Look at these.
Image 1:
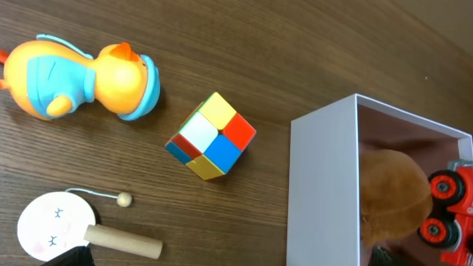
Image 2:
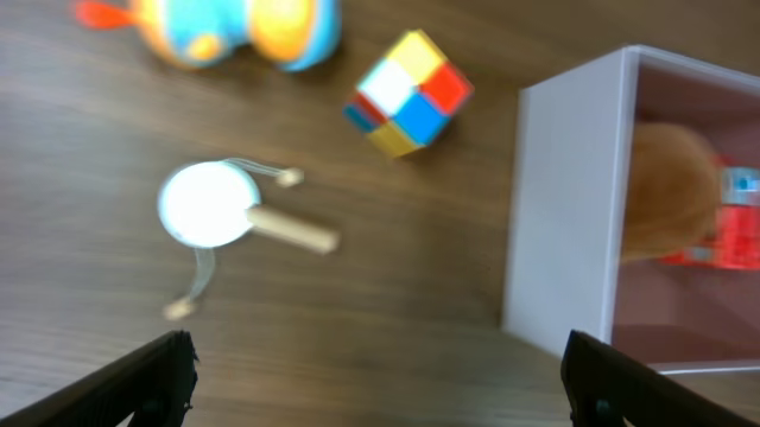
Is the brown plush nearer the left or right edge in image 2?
Right.
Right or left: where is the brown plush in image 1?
Right.
